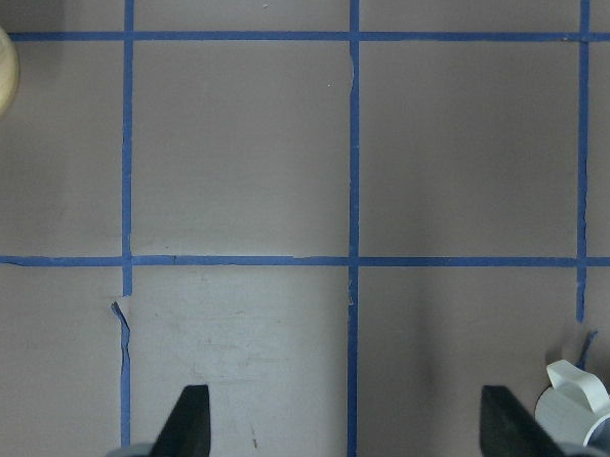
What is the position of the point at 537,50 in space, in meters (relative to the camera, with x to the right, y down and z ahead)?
(0.245, -0.187, 0.500)

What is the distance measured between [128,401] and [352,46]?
0.443m

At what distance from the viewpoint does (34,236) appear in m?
0.503

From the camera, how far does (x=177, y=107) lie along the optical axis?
50.2 centimetres

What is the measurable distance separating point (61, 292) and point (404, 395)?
37.9 centimetres

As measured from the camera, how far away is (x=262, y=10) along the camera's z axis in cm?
50.2

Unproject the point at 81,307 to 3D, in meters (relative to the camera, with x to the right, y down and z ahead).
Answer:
(-0.237, 0.084, 0.503)

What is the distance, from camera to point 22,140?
50.3 centimetres

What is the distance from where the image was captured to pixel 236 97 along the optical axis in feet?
1.647

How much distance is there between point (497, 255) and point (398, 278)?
10.7 cm

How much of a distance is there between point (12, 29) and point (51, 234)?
0.728ft

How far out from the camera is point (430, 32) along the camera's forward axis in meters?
0.501

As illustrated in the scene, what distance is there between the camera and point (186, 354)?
50.3 centimetres

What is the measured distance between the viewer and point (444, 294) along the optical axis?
1.643 ft

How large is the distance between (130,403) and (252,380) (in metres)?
0.132

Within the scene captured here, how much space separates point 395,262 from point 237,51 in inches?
10.95

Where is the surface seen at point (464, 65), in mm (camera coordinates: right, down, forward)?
(168, -172, 501)

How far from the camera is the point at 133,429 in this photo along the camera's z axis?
0.503 m
